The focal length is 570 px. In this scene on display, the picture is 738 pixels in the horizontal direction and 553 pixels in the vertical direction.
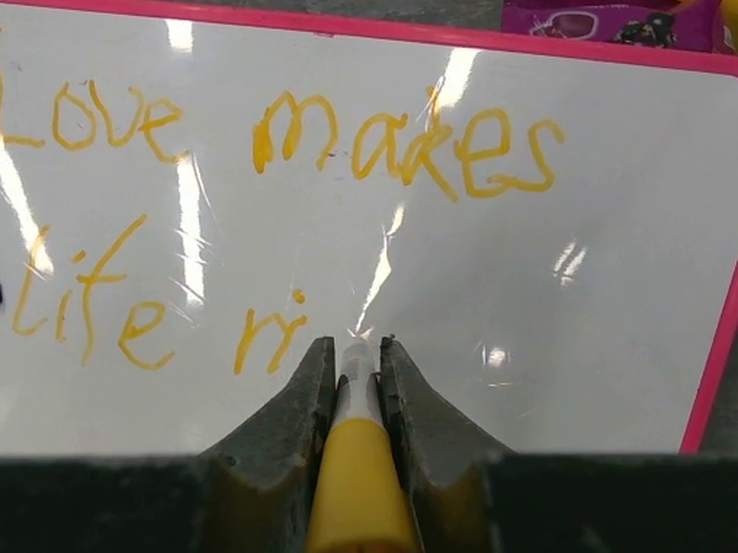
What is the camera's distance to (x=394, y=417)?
0.319 feet

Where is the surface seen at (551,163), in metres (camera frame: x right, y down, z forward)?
(0.065, -0.040, 0.201)

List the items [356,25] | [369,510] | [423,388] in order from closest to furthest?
[369,510], [423,388], [356,25]

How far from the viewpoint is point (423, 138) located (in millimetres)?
207

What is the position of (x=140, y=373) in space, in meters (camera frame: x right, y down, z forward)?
(-0.101, 0.043, 0.249)

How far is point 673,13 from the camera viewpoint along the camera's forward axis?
0.312 metres

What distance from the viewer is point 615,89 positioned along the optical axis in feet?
0.632

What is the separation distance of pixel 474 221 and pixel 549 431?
3.51 inches

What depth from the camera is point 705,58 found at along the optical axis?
0.610 feet

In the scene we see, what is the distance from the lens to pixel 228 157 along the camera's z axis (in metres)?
0.220

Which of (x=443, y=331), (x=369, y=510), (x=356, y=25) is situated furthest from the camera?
(x=443, y=331)

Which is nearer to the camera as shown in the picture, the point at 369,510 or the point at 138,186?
the point at 369,510

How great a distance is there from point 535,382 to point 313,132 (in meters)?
0.128

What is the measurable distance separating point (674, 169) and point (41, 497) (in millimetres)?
211

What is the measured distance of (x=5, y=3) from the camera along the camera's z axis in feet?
0.722

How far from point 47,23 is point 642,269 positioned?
24.4 cm

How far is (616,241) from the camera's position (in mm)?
204

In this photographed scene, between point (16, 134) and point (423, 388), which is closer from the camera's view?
point (423, 388)

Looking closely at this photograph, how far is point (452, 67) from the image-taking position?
20.0 cm

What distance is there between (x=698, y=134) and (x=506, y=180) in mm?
65

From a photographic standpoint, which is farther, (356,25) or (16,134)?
(16,134)

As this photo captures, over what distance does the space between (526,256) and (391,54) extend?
0.287ft

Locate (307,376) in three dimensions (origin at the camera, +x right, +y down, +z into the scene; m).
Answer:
(-0.013, 0.021, 0.116)
